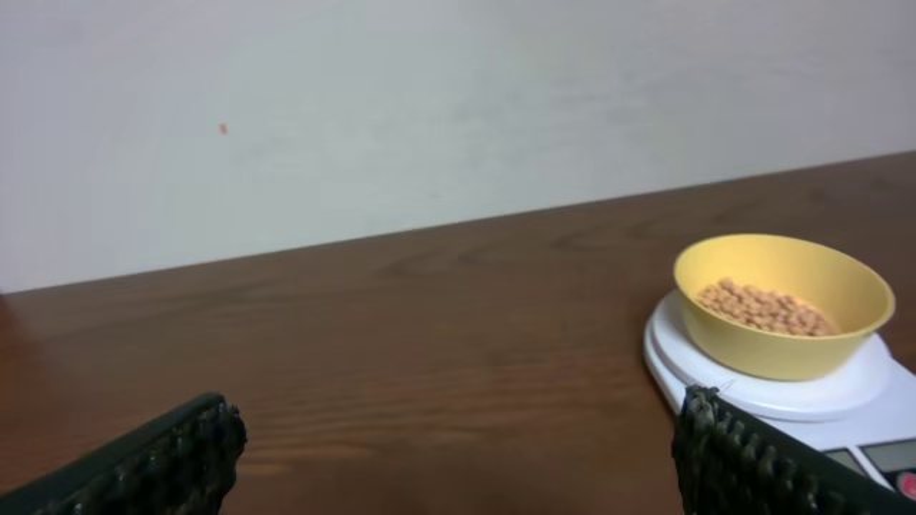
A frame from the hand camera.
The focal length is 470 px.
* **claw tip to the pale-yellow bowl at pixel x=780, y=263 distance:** 33.8 centimeters
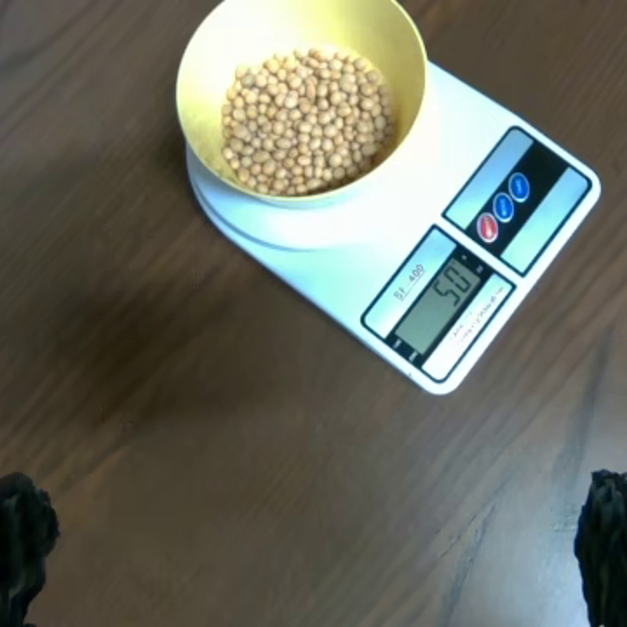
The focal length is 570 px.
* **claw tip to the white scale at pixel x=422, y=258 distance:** 22.5 centimeters
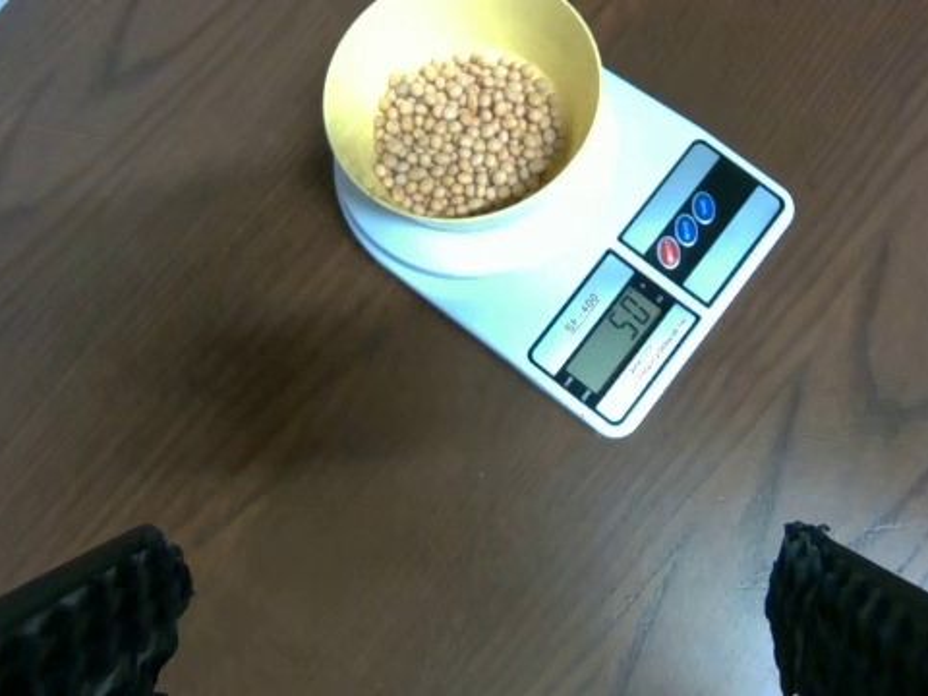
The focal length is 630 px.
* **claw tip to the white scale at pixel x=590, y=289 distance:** 22.4 centimeters
